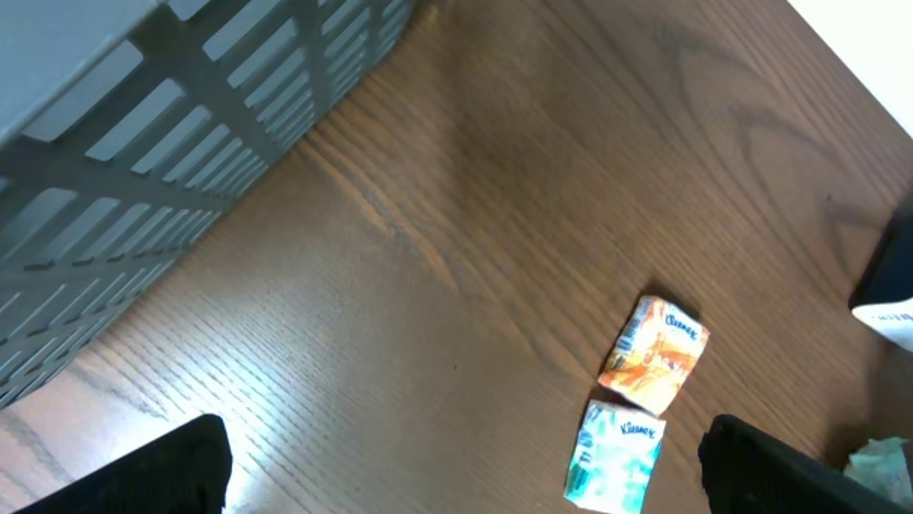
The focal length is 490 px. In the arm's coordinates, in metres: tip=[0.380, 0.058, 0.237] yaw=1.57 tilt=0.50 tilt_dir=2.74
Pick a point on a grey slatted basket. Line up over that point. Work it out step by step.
Grey slatted basket: at (142, 152)
Where the gripper would land: (381, 322)
Gap right in the picture ≈ -0.077 m
Gap up in the picture ≈ 0.066 m
Picture right, in the arm's axes = (cos(yaw), sin(yaw)) = (cos(1.57), sin(1.57)) = (0.001, 1.000)
Picture up, in the arm's axes = (-sin(yaw), cos(yaw)) = (-1.000, 0.001)
Move = gap right * picture right + gap up * picture up = -0.077 * (0.001, 1.000) + 0.066 * (-1.000, 0.001) = (-0.066, -0.077) m
Target = tip + move = (0.380, 0.058) + (-0.066, -0.077) = (0.314, -0.019) m
Distance to move = sqrt((-0.066)^2 + (-0.077)^2) = 0.101 m
Lined up before the move (within 0.02 m)? 0.101 >= 0.02, so no
